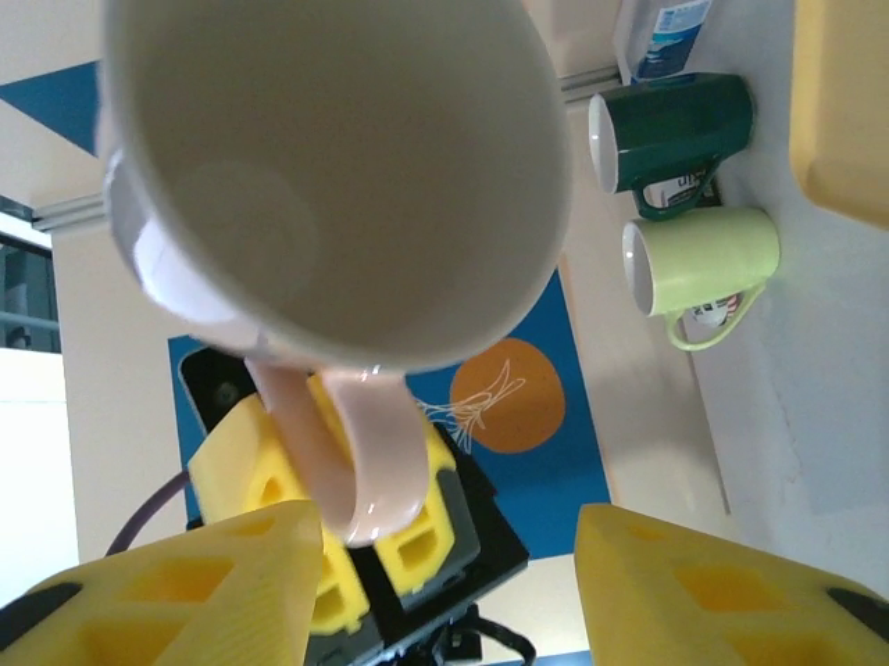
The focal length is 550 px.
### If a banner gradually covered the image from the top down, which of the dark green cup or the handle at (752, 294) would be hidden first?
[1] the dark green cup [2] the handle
1

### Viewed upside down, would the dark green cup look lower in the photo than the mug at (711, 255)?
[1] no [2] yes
2

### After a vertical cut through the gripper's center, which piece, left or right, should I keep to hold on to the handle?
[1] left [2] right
2

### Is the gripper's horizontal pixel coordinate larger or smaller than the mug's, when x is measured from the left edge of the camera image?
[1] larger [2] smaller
2

